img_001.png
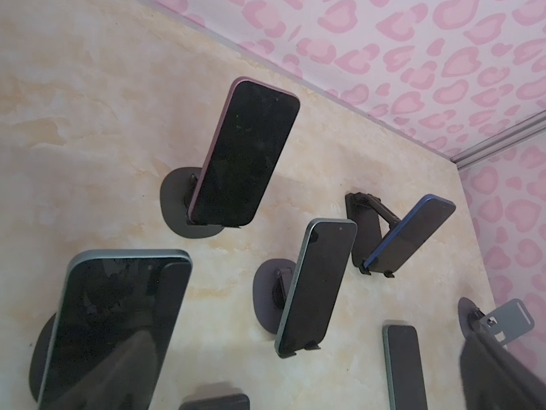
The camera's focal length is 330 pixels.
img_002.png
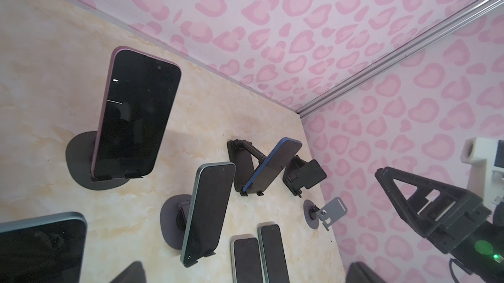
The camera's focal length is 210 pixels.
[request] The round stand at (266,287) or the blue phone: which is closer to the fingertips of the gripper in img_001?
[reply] The round stand
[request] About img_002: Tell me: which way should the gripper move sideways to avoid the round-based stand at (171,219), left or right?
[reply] Right
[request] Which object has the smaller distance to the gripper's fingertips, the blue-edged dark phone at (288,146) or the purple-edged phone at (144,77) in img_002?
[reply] The purple-edged phone
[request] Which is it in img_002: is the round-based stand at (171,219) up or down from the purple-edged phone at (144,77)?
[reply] Down
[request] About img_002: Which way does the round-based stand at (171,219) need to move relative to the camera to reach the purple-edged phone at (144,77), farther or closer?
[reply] Closer
